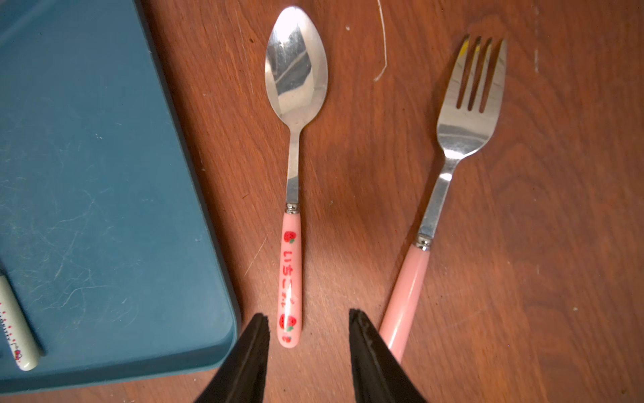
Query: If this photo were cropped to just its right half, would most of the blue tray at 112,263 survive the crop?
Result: no
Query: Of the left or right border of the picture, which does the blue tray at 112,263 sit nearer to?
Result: left
